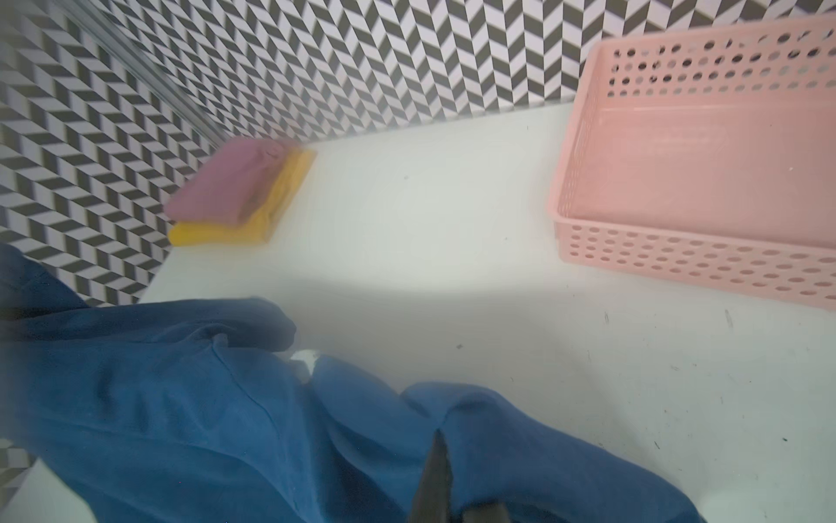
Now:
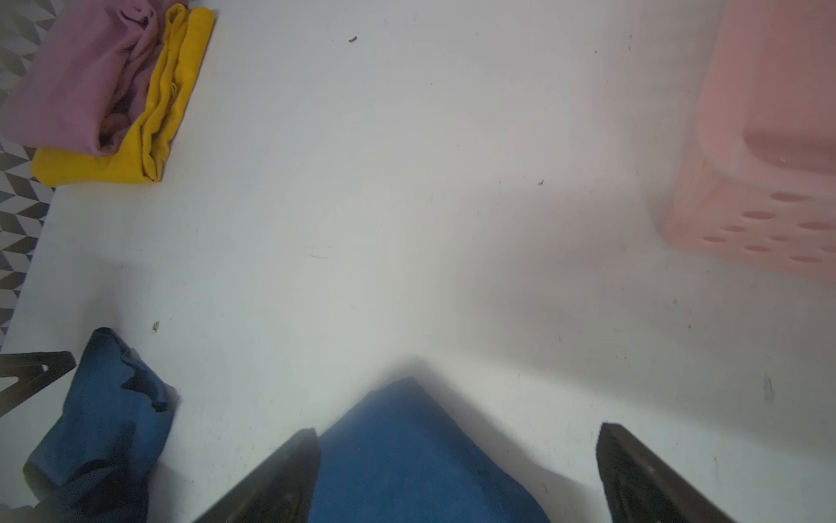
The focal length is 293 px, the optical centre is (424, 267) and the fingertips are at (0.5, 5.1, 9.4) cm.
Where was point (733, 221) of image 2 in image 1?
[571, 242]
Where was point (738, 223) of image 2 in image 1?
[573, 243]
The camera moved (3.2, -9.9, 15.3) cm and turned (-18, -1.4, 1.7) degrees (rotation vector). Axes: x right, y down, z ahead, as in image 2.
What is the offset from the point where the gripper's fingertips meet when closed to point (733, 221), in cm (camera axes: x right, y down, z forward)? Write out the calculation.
Same point in image 1: (571, 242)
Lens distortion: small
With the camera's turn undone = (571, 242) rotated by (18, 1.4, -1.7) degrees = (591, 137)
Parallax in x = 591 − 733 = -142 px
Pixels from centre = 591 − 424 = 167 px
Depth = (focal length × move right − pixels from centre × move ahead) ÷ parallax = (293 × 3.2 − 167 × 15.3) ÷ (-142) = (937.6 − 2555.1) ÷ (-142) = -1617.5 ÷ (-142) = 11.4 cm
Right of the camera = (x − centre x) × depth ÷ focal length = (733 − 424) × 11.4 ÷ 293 = 12.0 cm
Down from the camera = (y − centre y) × depth ÷ focal length = (221 − 267) × 11.4 ÷ 293 = -1.8 cm
From the fingertips = (right, down, depth) − fingertips = (12.0, -1.8, 11.4) − (0.5, 5.1, 9.4) = (11.5, -6.9, 2.0) cm
If I closed now, would that point be between the fingertips? no
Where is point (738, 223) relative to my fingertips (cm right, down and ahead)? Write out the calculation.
Same point in image 1: (573, 243)
Lens distortion: small
With the camera's turn undone = (573, 243) rotated by (18, 1.4, -1.7) degrees = (593, 138)
Parallax in x = 593 − 738 = -145 px
Pixels from centre = 593 − 424 = 169 px
Depth = (focal length × move right − pixels from centre × move ahead) ÷ parallax = (293 × 3.2 − 169 × 15.3) ÷ (-145) = (937.6 − 2585.7) ÷ (-145) = -1648.1 ÷ (-145) = 11.4 cm
Right of the camera = (x − centre x) × depth ÷ focal length = (738 − 424) × 11.4 ÷ 293 = 12.2 cm
Down from the camera = (y − centre y) × depth ÷ focal length = (223 − 267) × 11.4 ÷ 293 = -1.7 cm
From the fingertips = (right, down, depth) − fingertips = (12.2, -1.7, 11.4) − (0.5, 5.1, 9.4) = (11.7, -6.8, 2.0) cm
If I closed now, would that point be between the fingertips? no
